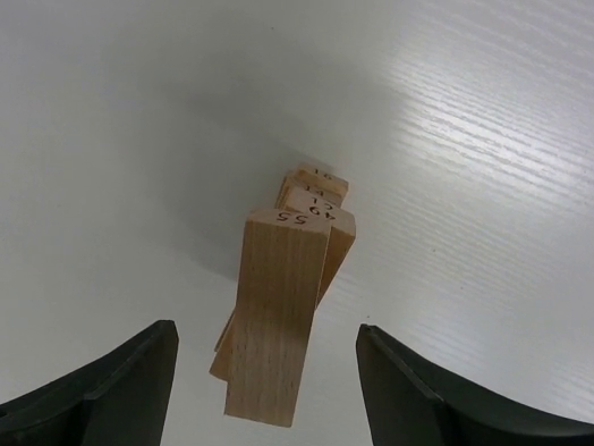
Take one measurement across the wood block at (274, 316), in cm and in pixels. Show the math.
Physical size ≈ 2.3 cm
Endpoints: (236, 309), (311, 323)
Size in the image = sqrt((311 - 236)^2 + (323 - 309)^2) = 76 px
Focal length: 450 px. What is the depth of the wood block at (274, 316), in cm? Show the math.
Depth = focal length * physical size / size in the image = 450 * 2.3 / 76 = 13.6 cm
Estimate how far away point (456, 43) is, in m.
0.187
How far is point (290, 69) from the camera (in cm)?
20.1
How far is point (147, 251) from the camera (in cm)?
25.1
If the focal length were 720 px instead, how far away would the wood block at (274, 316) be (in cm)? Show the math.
Depth = focal length * physical size / size in the image = 720 * 2.3 / 76 = 21.8 cm
